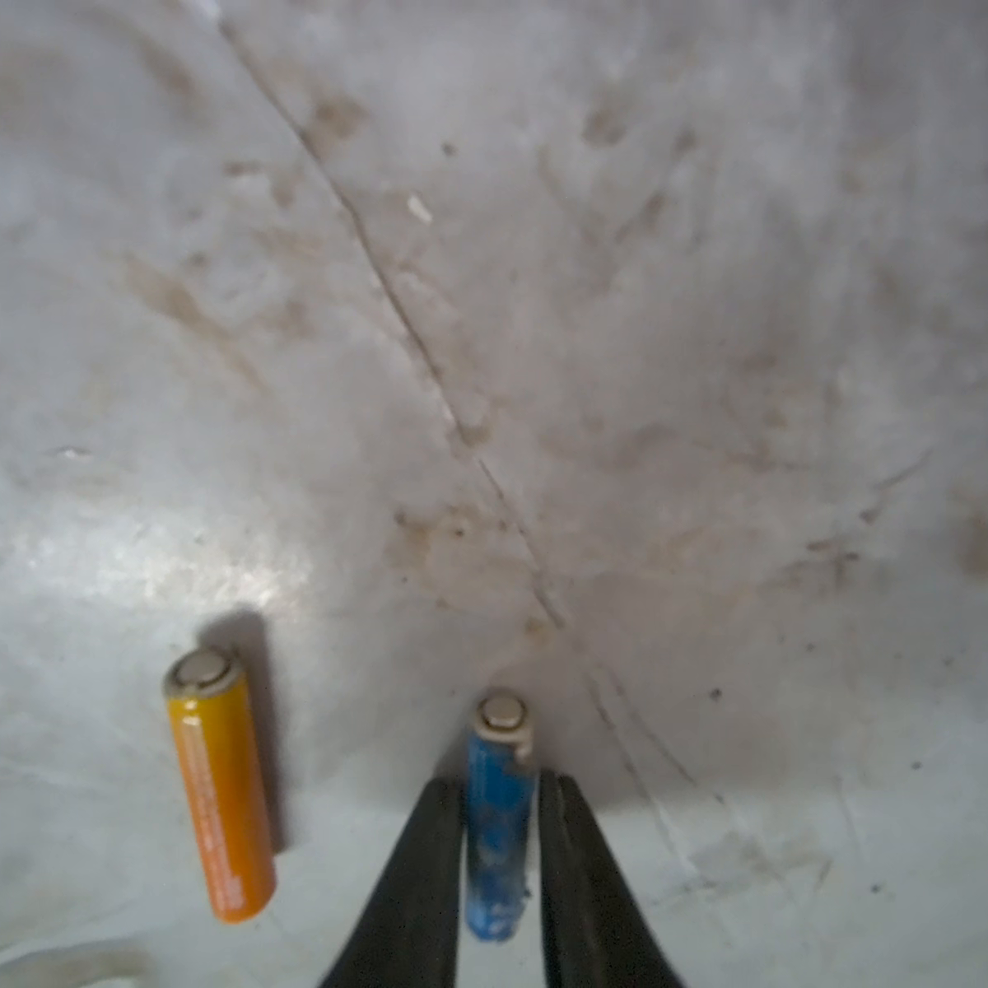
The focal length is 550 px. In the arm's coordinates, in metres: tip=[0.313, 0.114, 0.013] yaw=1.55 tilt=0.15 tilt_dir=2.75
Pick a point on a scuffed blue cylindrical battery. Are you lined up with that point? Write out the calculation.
Scuffed blue cylindrical battery: at (500, 784)
Where the gripper would land: (506, 807)
Error right in the image ≈ -0.001 m
Error up in the image ≈ 0.012 m
Image right, in the arm's axes = (cos(yaw), sin(yaw)) = (cos(1.55), sin(1.55)) = (0.021, 1.000)
Image up, in the arm's axes = (-sin(yaw), cos(yaw)) = (-1.000, 0.021)
Move = error right * image right + error up * image up = -0.001 * (0.021, 1.000) + 0.012 * (-1.000, 0.021) = (-0.012, -0.001) m
Target = tip + move = (0.313, 0.114) + (-0.012, -0.001) = (0.301, 0.113) m
Distance to move = sqrt((-0.012)^2 + (-0.001)^2) = 0.012 m
Lined up (within 0.02 m)? 0.012 < 0.02, so yes
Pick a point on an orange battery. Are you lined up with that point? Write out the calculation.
Orange battery: at (204, 684)
Where the gripper would land: (506, 807)
Error right in the image ≈ -0.042 m
Error up in the image ≈ 0.030 m
Image right, in the arm's axes = (cos(yaw), sin(yaw)) = (cos(1.55), sin(1.55)) = (0.021, 1.000)
Image up, in the arm's axes = (-sin(yaw), cos(yaw)) = (-1.000, 0.021)
Move = error right * image right + error up * image up = -0.042 * (0.021, 1.000) + 0.030 * (-1.000, 0.021) = (-0.031, -0.041) m
Target = tip + move = (0.313, 0.114) + (-0.031, -0.041) = (0.282, 0.073) m
Distance to move = sqrt((-0.031)^2 + (-0.041)^2) = 0.051 m
Lined up (within 0.02 m)? 0.051 >= 0.02, so no
